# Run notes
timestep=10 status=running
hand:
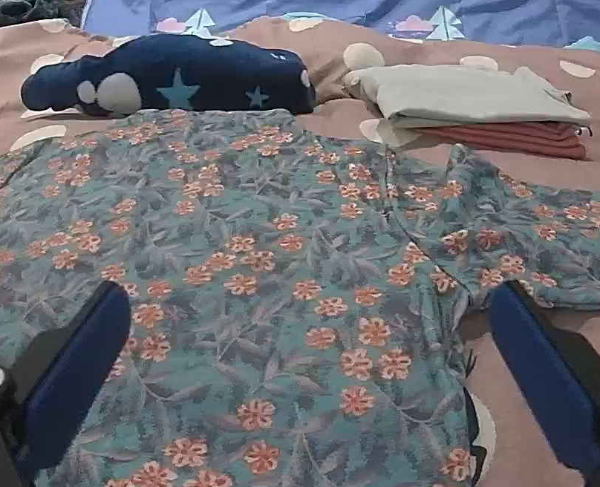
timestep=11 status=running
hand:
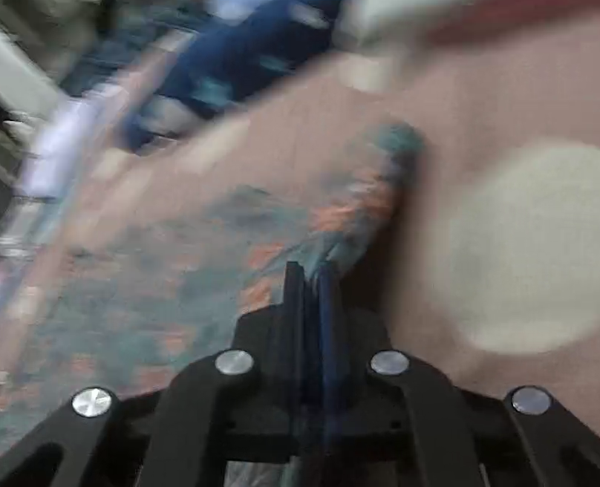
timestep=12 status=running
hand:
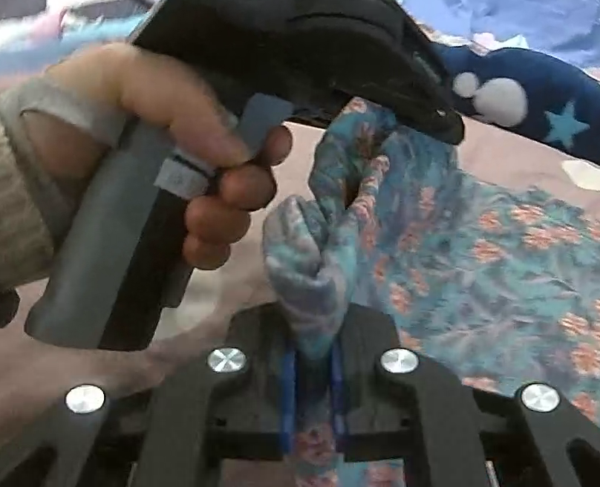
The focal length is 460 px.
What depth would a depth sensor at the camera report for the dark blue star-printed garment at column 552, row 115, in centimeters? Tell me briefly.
Somewhere near 42.5 centimeters.

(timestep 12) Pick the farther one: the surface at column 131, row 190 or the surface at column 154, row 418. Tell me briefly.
The surface at column 131, row 190 lies farther out.

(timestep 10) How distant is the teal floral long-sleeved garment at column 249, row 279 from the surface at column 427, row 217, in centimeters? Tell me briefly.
Estimated: 13.5 centimeters.

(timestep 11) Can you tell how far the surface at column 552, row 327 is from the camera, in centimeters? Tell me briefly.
Looks like 11.0 centimeters.

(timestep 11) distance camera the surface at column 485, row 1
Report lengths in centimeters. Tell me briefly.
About 19.0 centimeters from the camera.

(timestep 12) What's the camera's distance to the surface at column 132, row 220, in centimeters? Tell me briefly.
Around 13.5 centimeters.

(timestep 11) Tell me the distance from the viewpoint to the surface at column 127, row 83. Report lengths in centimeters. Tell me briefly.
About 87.4 centimeters from the camera.

